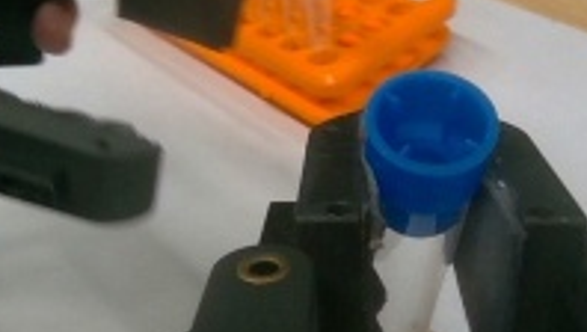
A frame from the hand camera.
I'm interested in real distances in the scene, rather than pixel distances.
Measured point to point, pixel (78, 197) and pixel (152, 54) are 34.3cm apart.
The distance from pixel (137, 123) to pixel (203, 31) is 21.4cm.
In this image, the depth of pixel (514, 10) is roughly 46.5cm.
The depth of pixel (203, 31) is 21.2cm.
